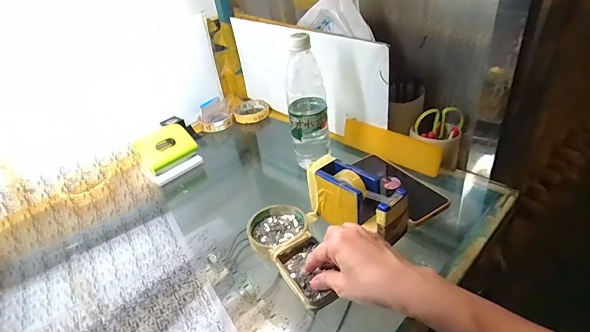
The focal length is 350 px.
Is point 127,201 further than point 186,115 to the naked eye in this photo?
No

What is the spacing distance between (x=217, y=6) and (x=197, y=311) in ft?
2.189

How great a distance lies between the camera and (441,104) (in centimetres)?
67.4

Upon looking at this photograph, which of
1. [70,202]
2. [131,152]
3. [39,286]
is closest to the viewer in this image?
[39,286]

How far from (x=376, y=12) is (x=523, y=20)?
0.295 m

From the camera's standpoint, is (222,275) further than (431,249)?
No

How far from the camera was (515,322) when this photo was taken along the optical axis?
1.026ft

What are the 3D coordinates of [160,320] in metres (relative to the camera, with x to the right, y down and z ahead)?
(-0.159, 0.182, 0.417)

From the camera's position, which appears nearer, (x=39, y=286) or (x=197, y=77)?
(x=39, y=286)

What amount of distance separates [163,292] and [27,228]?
0.886ft

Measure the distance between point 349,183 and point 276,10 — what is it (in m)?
0.673

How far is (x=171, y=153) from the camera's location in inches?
26.40

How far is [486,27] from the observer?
0.523 meters

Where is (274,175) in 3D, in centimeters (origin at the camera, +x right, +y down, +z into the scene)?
(-6.1, 2.7, 102.0)

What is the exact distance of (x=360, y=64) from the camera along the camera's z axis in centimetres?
59.2

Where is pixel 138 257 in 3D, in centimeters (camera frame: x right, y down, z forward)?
(-22.6, 13.1, 50.8)

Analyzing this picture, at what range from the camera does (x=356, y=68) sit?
1.981 feet

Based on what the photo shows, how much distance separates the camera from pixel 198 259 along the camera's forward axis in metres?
0.488

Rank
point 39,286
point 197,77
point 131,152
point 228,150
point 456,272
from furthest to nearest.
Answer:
point 228,150 > point 197,77 > point 131,152 > point 39,286 > point 456,272

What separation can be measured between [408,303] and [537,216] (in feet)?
2.664

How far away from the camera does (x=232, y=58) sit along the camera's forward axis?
868mm

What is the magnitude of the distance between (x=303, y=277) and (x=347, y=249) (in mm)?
101

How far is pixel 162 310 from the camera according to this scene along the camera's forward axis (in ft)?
1.403
